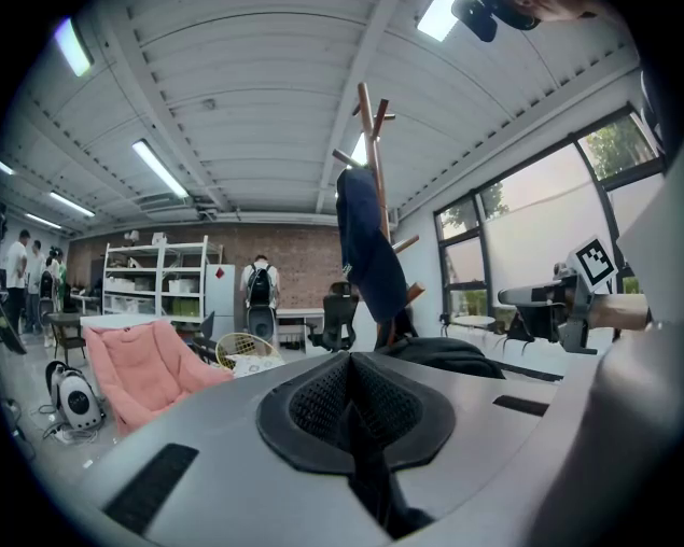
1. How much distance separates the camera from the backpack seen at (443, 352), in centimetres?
Its depth is about 20.2 cm.
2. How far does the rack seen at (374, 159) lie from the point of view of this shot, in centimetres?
30.6 cm or so.
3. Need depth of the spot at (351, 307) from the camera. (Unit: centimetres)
195.8 cm or so.
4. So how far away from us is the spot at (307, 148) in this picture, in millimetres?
Looks like 1823 mm.
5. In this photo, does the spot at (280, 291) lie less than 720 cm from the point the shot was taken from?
yes
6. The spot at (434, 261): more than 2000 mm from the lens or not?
yes
